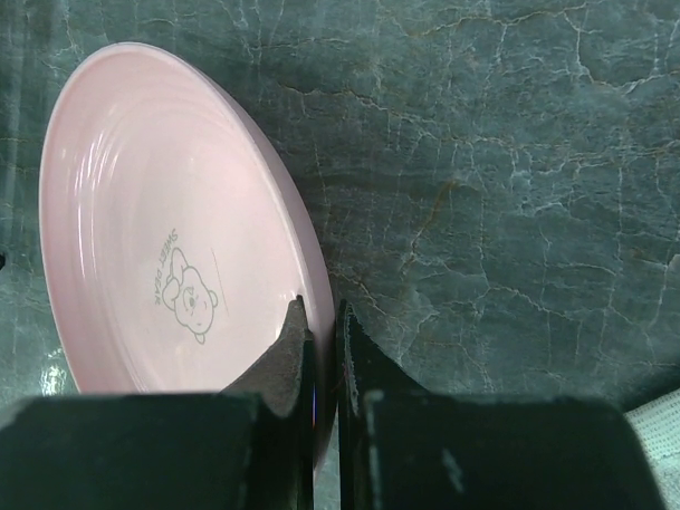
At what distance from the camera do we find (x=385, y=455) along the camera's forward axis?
3.2 centimetres

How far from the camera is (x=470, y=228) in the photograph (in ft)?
0.54

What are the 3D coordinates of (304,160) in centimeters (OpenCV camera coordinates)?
(-1.5, -4.0, 18.4)

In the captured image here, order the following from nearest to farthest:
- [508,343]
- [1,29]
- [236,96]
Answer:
[508,343], [236,96], [1,29]

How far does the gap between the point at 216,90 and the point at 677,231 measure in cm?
15.2

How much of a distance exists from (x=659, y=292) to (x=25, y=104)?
31.4 cm

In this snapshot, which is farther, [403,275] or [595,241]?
[403,275]

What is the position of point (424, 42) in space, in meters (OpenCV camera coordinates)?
(0.031, -0.077, 0.158)

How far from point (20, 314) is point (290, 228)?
0.851 ft

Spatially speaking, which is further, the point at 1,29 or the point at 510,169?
the point at 1,29

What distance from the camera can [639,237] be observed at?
146mm

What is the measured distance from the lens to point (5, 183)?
0.848 ft

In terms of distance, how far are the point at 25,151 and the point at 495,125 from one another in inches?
9.99

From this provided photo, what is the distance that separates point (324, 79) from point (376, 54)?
0.02 meters

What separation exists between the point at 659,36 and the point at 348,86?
0.10 metres

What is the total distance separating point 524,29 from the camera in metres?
0.15

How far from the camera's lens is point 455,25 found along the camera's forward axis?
153 mm

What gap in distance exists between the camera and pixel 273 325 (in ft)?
0.54

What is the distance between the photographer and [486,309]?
0.557ft

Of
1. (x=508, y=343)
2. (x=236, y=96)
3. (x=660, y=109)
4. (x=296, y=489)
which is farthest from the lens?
(x=236, y=96)

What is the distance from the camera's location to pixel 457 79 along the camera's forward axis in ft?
0.51

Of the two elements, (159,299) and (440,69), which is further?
(159,299)

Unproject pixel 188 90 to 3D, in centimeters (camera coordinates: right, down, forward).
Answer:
(-5.5, -5.9, 15.6)
